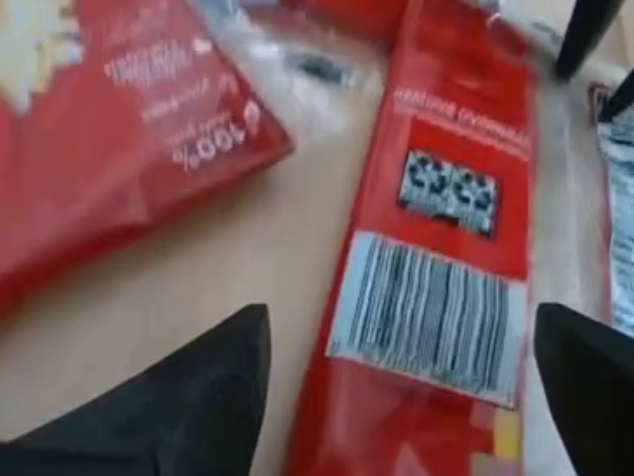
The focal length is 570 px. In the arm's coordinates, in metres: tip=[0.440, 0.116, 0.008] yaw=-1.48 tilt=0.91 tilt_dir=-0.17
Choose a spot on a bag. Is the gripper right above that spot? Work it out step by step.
Bag: pixel (426, 275)
Where the gripper would land: (401, 331)
Offset right in the image ≈ 0.006 m
Offset up in the image ≈ 0.012 m
Image right, in the arm's axes = (cos(yaw), sin(yaw)) = (cos(-1.48), sin(-1.48)) = (0.091, -0.996)
Image up, in the arm's axes = (-sin(yaw), cos(yaw)) = (0.996, 0.091)
Move = offset right × image right + offset up × image up = 0.006 × (0.091, -0.996) + 0.012 × (0.996, 0.091) = (0.012, -0.005) m
New position = tip + move = (0.440, 0.116) + (0.012, -0.005) = (0.452, 0.111) m
Length of the move = √(0.012² + (-0.005)²) = 0.013 m
Lined up (within 0.02 m)? 0.013 < 0.02, so yes
